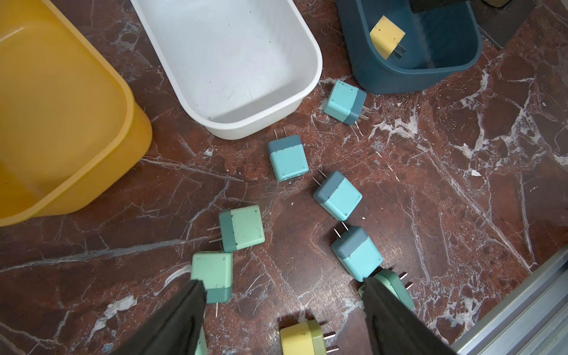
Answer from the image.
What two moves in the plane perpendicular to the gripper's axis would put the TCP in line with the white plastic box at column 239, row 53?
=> The sideways and vertical offset from the gripper's axis to the white plastic box at column 239, row 53 is 6.1 centimeters left and 10.6 centimeters up.
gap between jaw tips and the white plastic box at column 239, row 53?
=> Approximately 29.1 centimeters.
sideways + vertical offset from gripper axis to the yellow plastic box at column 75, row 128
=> Move the gripper 24.7 centimeters left and 2.9 centimeters up.
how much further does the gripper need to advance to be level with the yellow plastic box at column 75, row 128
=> Around 17.3 centimeters to go.
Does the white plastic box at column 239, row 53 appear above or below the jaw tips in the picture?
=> The white plastic box at column 239, row 53 appears above the jaw tips in the picture.
